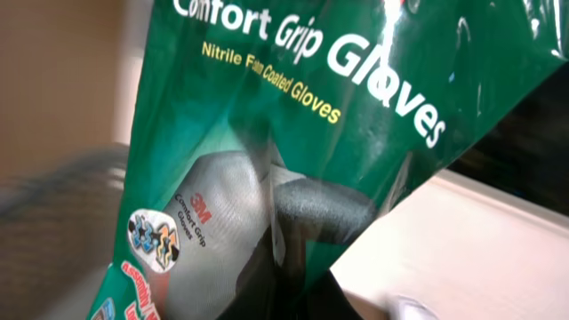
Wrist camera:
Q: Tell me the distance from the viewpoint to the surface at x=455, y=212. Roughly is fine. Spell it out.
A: five hundred twelve millimetres
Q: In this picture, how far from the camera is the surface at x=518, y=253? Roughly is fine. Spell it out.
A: five hundred one millimetres
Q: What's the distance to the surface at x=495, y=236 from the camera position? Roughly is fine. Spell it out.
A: five hundred four millimetres
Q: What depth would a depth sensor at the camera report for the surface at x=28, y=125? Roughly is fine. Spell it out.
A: four hundred ninety-five millimetres
